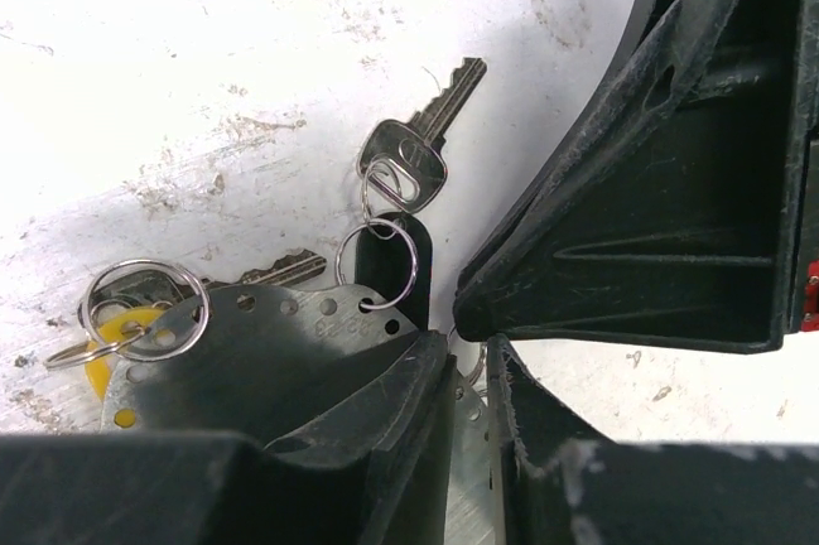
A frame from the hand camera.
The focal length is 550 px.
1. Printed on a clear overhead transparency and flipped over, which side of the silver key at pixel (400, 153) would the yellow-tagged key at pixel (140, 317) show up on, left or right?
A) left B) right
B
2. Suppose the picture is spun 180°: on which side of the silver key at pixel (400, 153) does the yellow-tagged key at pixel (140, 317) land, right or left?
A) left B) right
B
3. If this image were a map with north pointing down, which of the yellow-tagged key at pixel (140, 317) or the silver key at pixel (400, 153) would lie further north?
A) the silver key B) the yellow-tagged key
B
